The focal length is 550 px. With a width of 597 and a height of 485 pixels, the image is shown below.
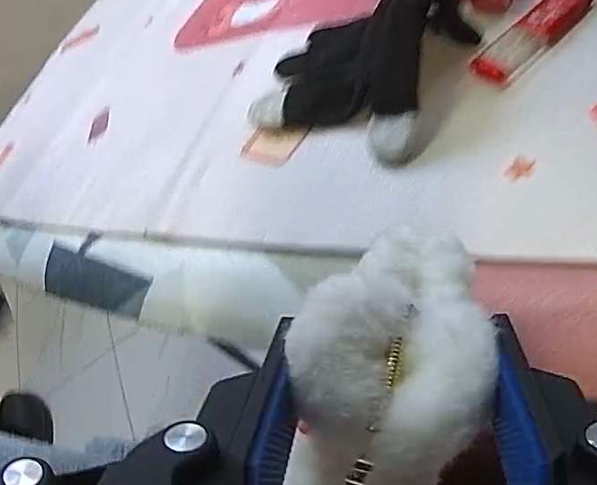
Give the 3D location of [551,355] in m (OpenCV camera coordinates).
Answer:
(0.087, 0.041, 0.177)

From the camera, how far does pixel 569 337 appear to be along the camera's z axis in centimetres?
17.6

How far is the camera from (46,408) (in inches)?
40.76

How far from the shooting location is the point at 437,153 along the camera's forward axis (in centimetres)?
24.7

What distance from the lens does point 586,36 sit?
0.242 m

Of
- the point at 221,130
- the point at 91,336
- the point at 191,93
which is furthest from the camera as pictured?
the point at 91,336

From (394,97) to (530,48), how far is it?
7.8cm

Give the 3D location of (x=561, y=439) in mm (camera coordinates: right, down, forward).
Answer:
(41, 33, 78)

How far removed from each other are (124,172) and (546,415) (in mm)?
339

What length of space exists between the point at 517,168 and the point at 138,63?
375 mm

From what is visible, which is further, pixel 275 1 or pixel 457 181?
pixel 275 1

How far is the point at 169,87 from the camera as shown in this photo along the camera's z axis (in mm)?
414

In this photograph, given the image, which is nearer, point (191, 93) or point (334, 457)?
point (334, 457)

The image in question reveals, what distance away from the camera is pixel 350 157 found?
0.273m

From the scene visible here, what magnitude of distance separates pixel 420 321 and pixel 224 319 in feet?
0.529

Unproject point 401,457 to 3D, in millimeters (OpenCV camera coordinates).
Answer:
(20, 46, 109)

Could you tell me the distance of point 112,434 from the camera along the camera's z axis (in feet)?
3.050

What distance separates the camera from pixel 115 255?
0.325 metres

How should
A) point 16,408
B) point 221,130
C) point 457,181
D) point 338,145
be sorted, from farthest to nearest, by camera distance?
point 16,408, point 221,130, point 338,145, point 457,181

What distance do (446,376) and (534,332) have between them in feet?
0.305

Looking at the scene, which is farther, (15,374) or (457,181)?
(15,374)

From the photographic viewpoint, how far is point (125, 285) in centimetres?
31.1

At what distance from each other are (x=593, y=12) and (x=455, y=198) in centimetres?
14.2
